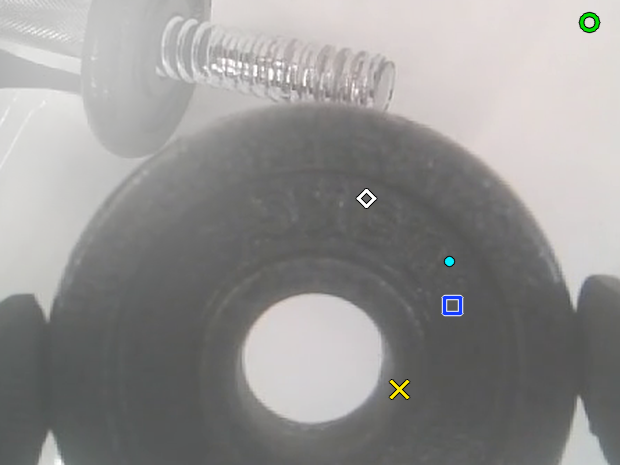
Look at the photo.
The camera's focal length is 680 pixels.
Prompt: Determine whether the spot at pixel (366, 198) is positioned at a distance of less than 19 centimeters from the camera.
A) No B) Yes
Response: B) Yes

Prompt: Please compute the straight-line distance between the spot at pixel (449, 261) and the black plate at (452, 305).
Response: 0.6 centimeters

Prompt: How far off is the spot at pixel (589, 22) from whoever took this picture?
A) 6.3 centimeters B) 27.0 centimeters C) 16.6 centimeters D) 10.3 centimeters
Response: B) 27.0 centimeters

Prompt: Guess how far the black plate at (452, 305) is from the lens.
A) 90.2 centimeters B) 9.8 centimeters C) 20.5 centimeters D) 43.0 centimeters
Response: B) 9.8 centimeters

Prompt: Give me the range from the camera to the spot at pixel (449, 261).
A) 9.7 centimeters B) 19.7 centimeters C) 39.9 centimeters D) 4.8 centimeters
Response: A) 9.7 centimeters

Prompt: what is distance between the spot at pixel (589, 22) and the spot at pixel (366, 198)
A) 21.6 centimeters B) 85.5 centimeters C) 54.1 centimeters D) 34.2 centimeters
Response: A) 21.6 centimeters

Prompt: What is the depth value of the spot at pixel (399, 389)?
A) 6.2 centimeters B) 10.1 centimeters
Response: B) 10.1 centimeters

